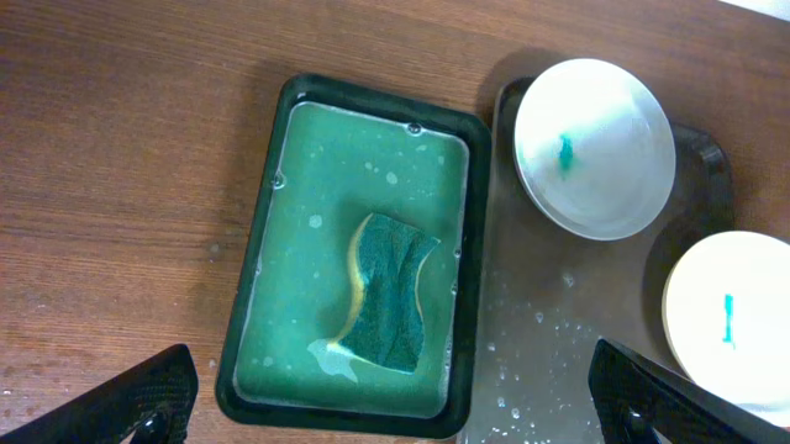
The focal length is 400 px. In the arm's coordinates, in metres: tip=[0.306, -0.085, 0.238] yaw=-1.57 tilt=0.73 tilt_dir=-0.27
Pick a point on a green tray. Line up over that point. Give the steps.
Green tray: at (258, 234)
Going straight down, the gripper lands at: (322, 334)
Gap right in the image ≈ -0.057 m
Gap up in the image ≈ 0.078 m
Image right, in the arm's axes = (cos(yaw), sin(yaw)) = (cos(-1.57), sin(-1.57)) = (0.001, -1.000)
Image up, in the arm's axes = (-sin(yaw), cos(yaw)) = (1.000, 0.001)
Move = gap right × image right + gap up × image up = -0.057 × (0.001, -1.000) + 0.078 × (1.000, 0.001) = (0.078, 0.057) m
Goal = tip + move = (0.306, -0.085) + (0.078, 0.057) = (0.384, -0.028) m
Length of the move = √(0.078² + 0.057²) = 0.097 m
Lined up before the move (within 0.02 m)? 0.097 ≥ 0.02, so no
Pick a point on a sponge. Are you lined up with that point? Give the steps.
Sponge: at (394, 292)
Going straight down, the gripper lands at: (322, 334)
Gap right in the image ≈ 0.054 m
Gap up in the image ≈ 0.034 m
Image right, in the arm's axes = (cos(yaw), sin(yaw)) = (cos(-1.57), sin(-1.57)) = (0.001, -1.000)
Image up, in the arm's axes = (-sin(yaw), cos(yaw)) = (1.000, 0.001)
Move = gap right × image right + gap up × image up = 0.054 × (0.001, -1.000) + 0.034 × (1.000, 0.001) = (0.034, -0.054) m
Goal = tip + move = (0.306, -0.085) + (0.034, -0.054) = (0.340, -0.139) m
Length of the move = √(0.034² + (-0.054)²) = 0.064 m
Lined up (within 0.02 m)? 0.064 ≥ 0.02, so no
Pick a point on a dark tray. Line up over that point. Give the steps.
Dark tray: at (557, 369)
Going straight down, the gripper lands at: (322, 334)
Gap right in the image ≈ 0.217 m
Gap up in the image ≈ -0.031 m
Image right, in the arm's axes = (cos(yaw), sin(yaw)) = (cos(-1.57), sin(-1.57)) = (0.001, -1.000)
Image up, in the arm's axes = (-sin(yaw), cos(yaw)) = (1.000, 0.001)
Move = gap right × image right + gap up × image up = 0.217 × (0.001, -1.000) + (-0.031) × (1.000, 0.001) = (-0.031, -0.217) m
Goal = tip + move = (0.306, -0.085) + (-0.031, -0.217) = (0.275, -0.302) m
Length of the move = √((-0.031)² + (-0.217)²) = 0.219 m
Lined up before the move (within 0.02 m)? 0.219 ≥ 0.02, so no
